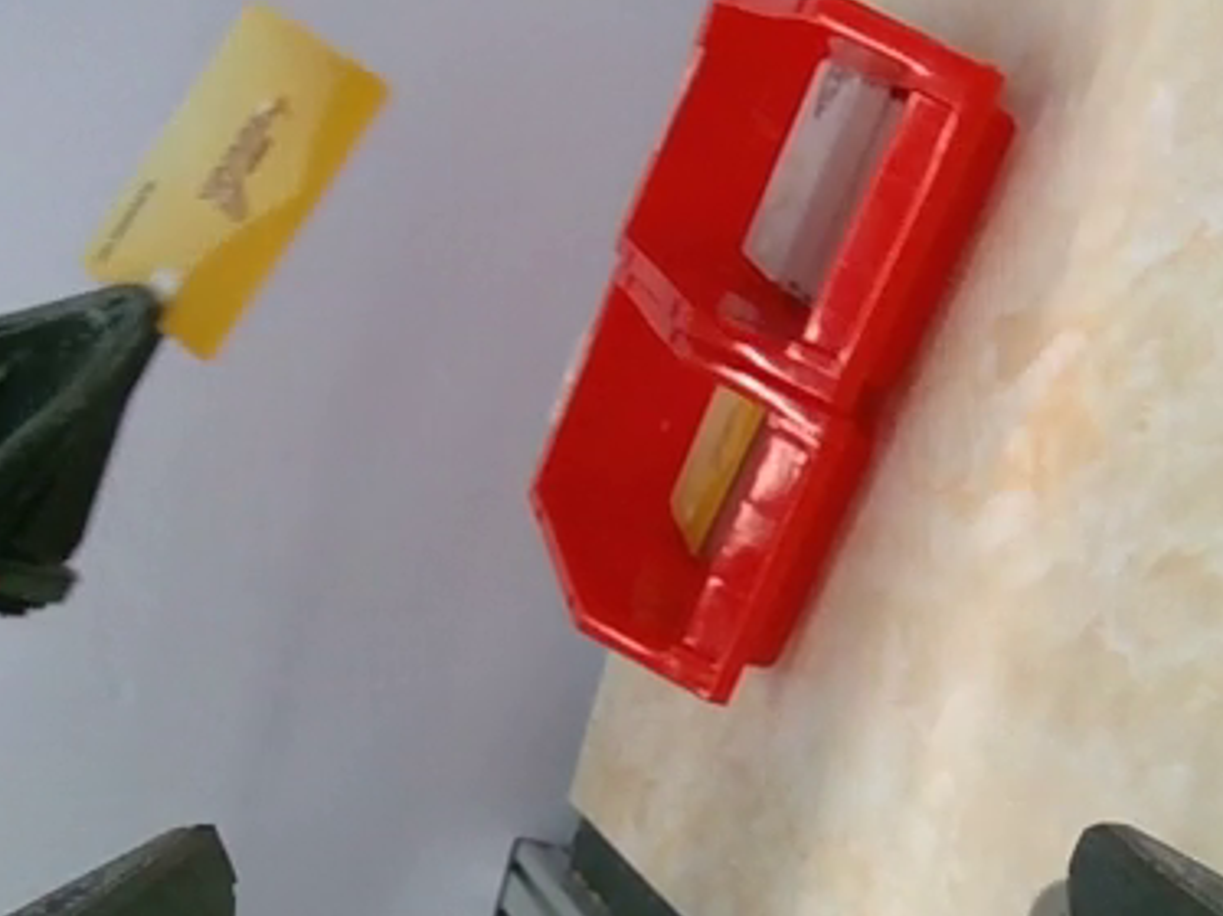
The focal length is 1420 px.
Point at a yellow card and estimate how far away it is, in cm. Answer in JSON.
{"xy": [276, 109], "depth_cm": 36.1}
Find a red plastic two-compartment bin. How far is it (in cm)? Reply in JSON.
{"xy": [711, 328], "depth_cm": 51.2}
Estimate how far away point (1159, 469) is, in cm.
37.3
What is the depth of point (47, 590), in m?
0.39
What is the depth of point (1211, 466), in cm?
35.5
